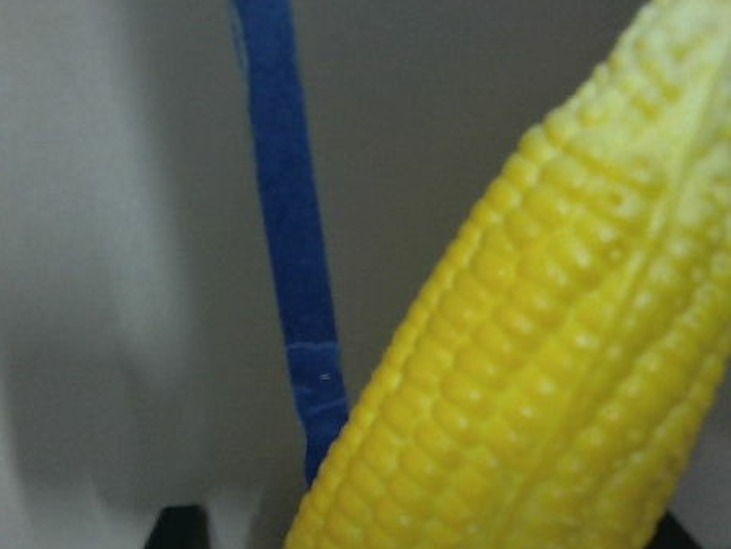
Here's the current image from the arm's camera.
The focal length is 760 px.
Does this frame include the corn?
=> Yes.
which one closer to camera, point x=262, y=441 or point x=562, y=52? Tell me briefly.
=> Between point x=262, y=441 and point x=562, y=52, the one more in the foreground is point x=562, y=52.
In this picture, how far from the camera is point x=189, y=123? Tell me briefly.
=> The camera is separated from point x=189, y=123 by 136 mm.
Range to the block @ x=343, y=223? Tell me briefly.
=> I can't find the block in this picture.
